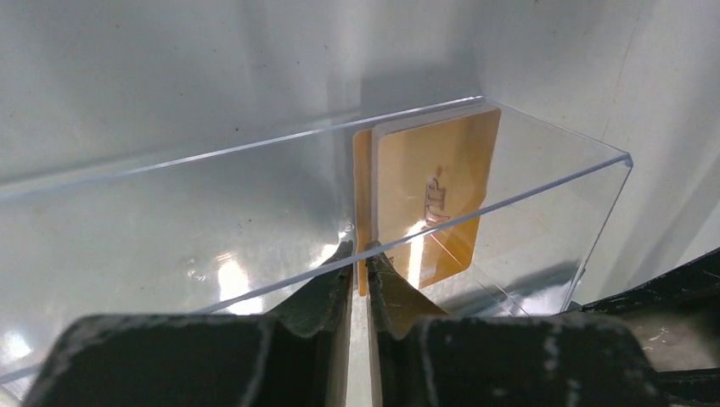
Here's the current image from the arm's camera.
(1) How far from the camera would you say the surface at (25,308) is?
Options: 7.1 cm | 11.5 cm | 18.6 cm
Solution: 11.5 cm
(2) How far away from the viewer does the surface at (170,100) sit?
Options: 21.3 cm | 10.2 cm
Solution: 10.2 cm
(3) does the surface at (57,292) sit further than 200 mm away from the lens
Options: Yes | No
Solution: No
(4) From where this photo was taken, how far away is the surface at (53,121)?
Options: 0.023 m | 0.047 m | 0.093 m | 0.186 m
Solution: 0.093 m
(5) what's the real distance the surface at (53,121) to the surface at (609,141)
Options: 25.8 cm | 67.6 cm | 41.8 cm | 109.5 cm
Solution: 25.8 cm
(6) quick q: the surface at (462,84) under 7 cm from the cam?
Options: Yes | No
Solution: No
